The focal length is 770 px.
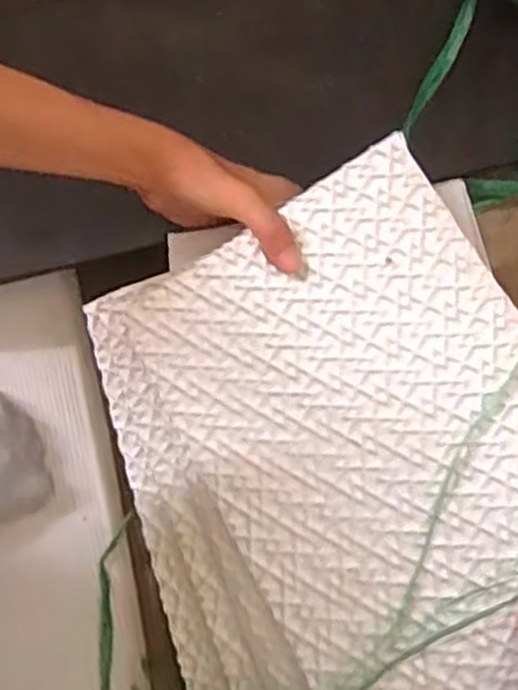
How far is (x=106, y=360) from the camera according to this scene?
48.9 cm

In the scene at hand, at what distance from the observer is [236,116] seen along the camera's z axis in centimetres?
52.4

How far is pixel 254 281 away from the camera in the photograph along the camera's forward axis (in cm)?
42.5

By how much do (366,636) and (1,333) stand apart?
0.991 ft

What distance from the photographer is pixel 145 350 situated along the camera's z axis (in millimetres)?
445

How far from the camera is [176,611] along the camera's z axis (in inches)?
19.02

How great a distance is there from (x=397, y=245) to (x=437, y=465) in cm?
11.2

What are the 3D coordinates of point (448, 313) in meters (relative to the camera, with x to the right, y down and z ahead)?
(0.098, -0.016, 0.399)

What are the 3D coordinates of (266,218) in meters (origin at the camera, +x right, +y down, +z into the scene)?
(0.004, -0.069, 0.419)

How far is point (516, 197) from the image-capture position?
52.9 centimetres

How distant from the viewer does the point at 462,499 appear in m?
0.40

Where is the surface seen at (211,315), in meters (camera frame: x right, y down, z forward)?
(-0.024, -0.018, 0.431)

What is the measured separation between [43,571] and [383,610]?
22.8 centimetres

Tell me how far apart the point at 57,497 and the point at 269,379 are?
19.1 centimetres

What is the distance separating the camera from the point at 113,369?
0.48m

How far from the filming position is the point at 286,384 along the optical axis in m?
0.42

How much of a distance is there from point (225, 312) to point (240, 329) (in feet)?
0.04
